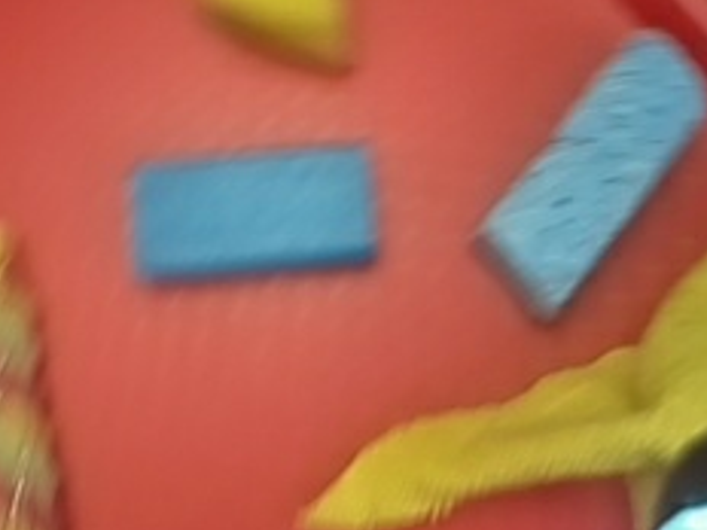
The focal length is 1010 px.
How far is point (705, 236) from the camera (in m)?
0.27
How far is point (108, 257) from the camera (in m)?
0.28
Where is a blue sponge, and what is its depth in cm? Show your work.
Pixel: (592, 175)
Edge pixels: (512, 280), (687, 57)
Size in the image = sqrt((687 - 512)**2 + (280 - 57)**2) = 283 px
Actual size ~ 7.7 cm
Distance = focal length * actual size / size in the image = 1010 * 7.7 / 283 = 27.5 cm
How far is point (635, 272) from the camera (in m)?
0.27
